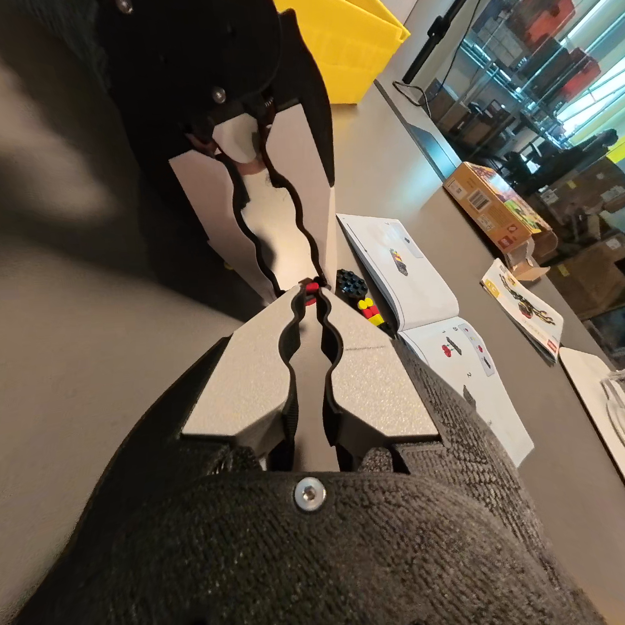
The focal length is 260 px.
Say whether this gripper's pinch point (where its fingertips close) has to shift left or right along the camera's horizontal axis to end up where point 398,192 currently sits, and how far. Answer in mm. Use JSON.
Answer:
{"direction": "right", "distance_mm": 119}

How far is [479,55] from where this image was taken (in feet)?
9.29

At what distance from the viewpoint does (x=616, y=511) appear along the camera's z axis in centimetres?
25.9

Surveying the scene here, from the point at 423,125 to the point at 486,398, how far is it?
23.97 inches

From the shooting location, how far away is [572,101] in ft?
12.02

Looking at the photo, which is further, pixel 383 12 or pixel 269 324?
pixel 383 12

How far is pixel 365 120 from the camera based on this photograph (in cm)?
42.7

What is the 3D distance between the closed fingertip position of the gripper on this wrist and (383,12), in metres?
0.46

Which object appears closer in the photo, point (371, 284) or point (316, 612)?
point (316, 612)

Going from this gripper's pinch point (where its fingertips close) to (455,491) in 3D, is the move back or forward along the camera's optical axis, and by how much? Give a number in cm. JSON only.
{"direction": "back", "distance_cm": 9.9}

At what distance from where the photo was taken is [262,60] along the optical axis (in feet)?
0.38

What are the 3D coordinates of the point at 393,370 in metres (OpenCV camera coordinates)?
(0.025, 0.018, 0.082)

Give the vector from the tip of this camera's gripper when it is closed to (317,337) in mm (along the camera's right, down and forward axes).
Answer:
(4, 31, 32)

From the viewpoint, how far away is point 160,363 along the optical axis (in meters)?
0.13

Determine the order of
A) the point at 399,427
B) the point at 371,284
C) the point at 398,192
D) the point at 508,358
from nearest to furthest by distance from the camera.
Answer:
the point at 399,427, the point at 371,284, the point at 508,358, the point at 398,192

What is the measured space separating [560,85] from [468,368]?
534.9cm

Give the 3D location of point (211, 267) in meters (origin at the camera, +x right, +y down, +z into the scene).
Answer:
(-0.066, -0.029, 0.171)

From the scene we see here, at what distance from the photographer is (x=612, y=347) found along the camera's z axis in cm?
294.7

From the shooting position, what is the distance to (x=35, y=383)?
0.11 meters

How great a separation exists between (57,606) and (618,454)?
49.2 centimetres

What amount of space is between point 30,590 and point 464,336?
0.30 m

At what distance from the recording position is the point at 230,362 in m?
0.09

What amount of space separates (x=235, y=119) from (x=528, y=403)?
0.36m

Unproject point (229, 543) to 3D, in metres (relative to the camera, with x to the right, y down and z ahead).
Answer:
(-0.014, 0.039, 0.044)

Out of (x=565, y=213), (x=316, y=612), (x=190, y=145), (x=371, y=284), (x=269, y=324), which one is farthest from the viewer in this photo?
(x=565, y=213)

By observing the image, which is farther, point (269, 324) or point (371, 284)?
point (371, 284)

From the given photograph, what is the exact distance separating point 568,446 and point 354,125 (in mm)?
482
